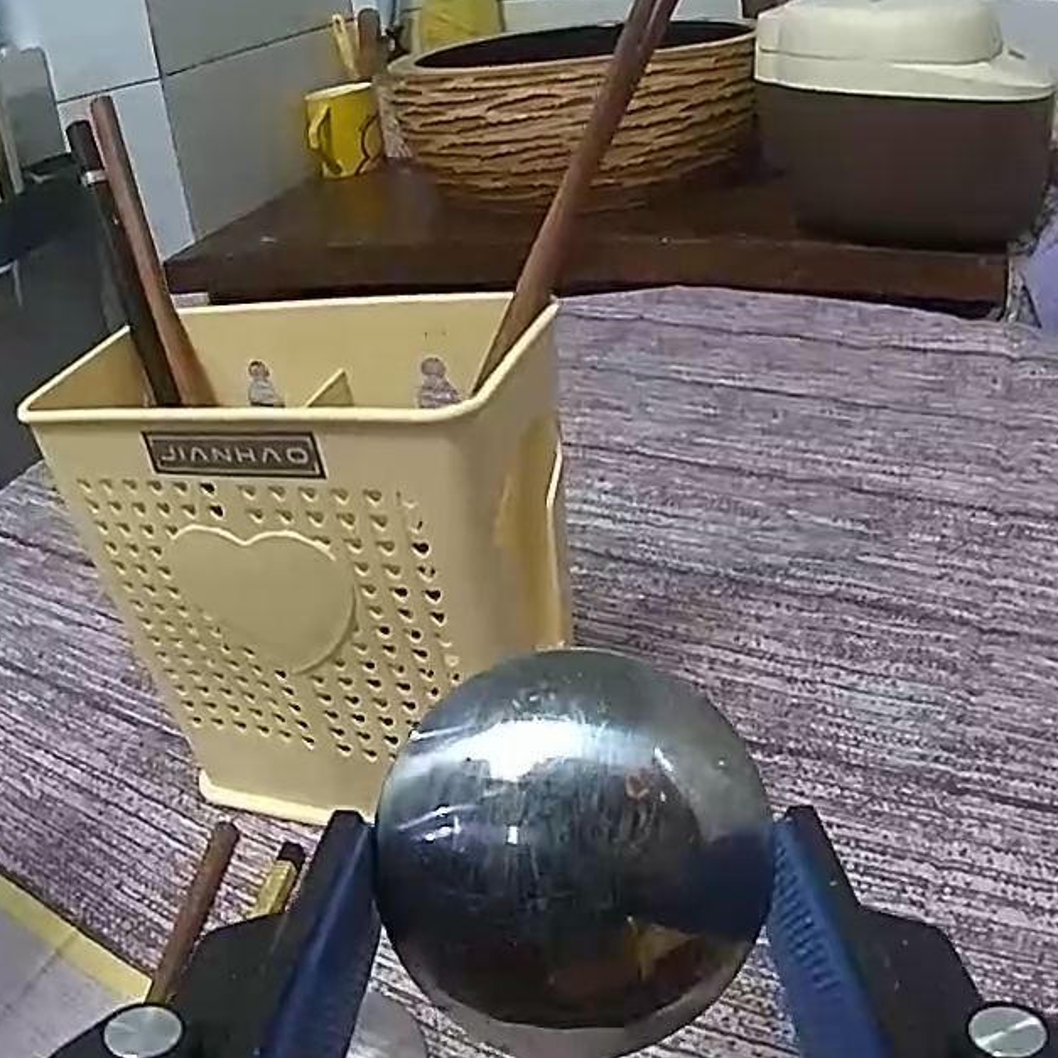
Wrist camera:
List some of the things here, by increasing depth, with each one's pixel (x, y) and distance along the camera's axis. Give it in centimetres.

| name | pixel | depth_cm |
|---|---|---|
| yellow plastic utensil holder | [304, 562] | 25.5 |
| woven wicker basket | [500, 120] | 81.3 |
| yellow cup | [343, 120] | 111.4 |

